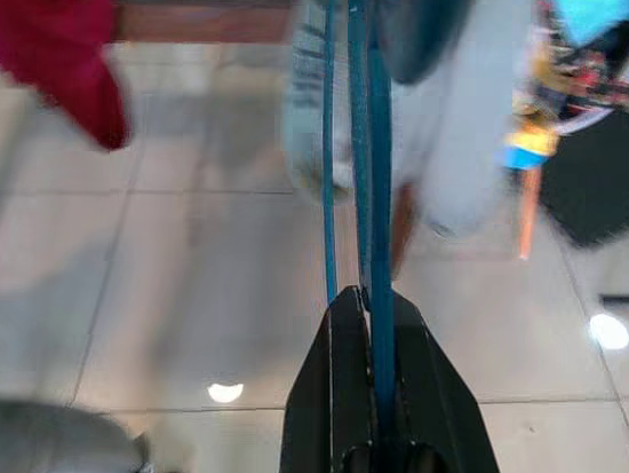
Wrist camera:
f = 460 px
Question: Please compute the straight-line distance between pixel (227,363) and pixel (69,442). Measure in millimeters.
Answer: 466 mm

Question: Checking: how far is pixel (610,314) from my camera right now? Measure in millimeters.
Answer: 941 mm

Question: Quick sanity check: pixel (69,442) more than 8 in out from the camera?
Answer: yes

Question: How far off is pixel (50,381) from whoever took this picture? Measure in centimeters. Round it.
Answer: 90 cm

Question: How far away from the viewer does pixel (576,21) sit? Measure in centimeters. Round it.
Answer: 65 cm

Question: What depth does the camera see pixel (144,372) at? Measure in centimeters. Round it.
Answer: 92 cm

